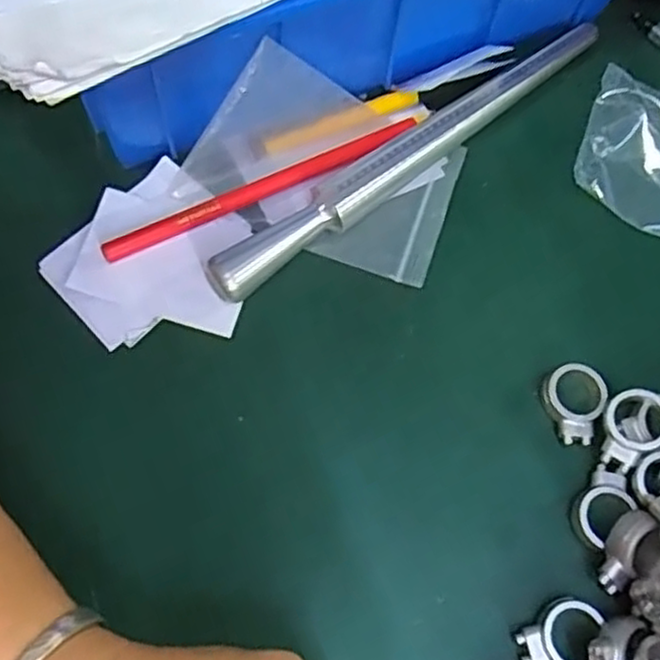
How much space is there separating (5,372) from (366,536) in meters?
0.163

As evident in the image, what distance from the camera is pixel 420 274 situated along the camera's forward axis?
0.322 metres

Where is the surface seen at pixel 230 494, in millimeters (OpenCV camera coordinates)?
(-40, 66, 282)

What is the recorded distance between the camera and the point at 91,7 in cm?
25.4

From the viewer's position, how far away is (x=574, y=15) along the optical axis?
361mm

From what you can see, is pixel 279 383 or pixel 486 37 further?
pixel 486 37

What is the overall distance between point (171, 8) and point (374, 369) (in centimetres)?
16.3

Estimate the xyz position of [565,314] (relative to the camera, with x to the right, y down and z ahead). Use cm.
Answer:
(10.8, -0.7, 32.2)

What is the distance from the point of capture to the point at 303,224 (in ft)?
1.026

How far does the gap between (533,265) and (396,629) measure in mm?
171

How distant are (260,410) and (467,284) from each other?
0.110 meters

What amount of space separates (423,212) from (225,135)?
0.321 feet

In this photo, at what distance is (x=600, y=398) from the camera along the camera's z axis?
0.297m

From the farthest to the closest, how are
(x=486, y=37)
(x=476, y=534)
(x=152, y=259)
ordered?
(x=486, y=37) → (x=152, y=259) → (x=476, y=534)

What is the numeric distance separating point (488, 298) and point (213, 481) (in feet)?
0.478

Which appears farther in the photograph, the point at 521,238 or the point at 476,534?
the point at 521,238

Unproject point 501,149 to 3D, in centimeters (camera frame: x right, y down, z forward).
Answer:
(8.5, -8.9, 34.9)

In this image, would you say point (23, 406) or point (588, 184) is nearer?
point (23, 406)

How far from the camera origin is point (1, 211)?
32.3 cm

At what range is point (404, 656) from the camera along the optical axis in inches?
10.46

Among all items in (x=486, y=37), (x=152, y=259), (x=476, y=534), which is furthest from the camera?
(x=486, y=37)

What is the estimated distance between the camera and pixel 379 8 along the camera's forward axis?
0.292 m

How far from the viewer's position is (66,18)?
0.829 ft
